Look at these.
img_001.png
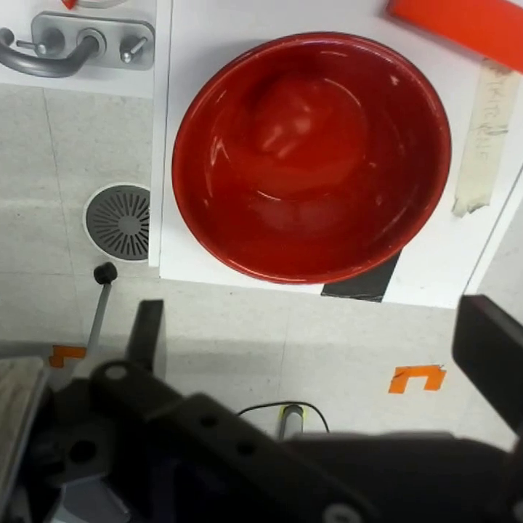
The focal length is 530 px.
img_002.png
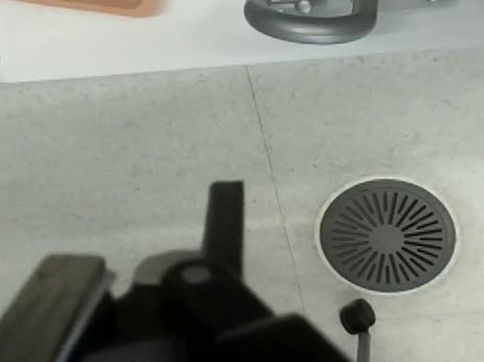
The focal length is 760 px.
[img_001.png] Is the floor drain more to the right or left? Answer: left
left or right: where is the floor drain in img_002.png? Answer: right
